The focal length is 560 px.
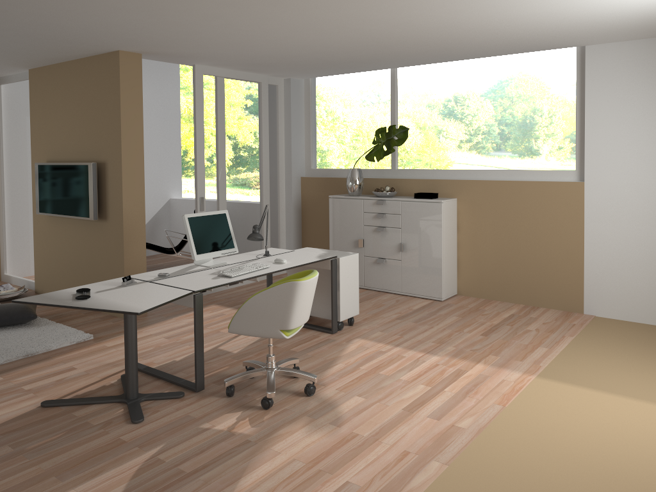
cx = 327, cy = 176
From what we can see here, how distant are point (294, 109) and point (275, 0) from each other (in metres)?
3.80

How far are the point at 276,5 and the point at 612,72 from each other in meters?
3.38

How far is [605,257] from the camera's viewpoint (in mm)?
5431

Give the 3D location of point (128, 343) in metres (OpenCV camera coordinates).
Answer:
(-1.29, 1.08, 3.63)

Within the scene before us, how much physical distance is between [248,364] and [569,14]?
3485 millimetres

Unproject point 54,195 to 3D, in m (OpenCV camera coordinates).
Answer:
(-2.94, 0.21, 6.06)

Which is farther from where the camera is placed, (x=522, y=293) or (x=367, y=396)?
(x=522, y=293)

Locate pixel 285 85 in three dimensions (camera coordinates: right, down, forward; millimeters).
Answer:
(-572, -1218, 7565)

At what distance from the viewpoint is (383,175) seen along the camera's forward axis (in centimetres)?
701

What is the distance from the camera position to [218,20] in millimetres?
4320

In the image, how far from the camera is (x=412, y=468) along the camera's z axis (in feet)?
9.34

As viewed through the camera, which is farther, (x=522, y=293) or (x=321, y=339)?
(x=522, y=293)

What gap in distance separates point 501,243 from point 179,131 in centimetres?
582

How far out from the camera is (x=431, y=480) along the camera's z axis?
274 cm

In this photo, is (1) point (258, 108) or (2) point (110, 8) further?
(1) point (258, 108)

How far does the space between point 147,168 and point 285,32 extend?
16.8ft

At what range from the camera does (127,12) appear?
4.05 metres

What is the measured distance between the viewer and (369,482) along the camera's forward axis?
8.95ft

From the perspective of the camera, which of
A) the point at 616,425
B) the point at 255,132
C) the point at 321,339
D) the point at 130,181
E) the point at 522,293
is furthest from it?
the point at 255,132

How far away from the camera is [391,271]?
6.44m

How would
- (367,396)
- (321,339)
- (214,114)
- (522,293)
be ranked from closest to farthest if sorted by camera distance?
(367,396)
(321,339)
(522,293)
(214,114)

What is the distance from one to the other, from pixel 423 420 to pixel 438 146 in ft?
12.3

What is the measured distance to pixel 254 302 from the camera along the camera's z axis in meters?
3.64
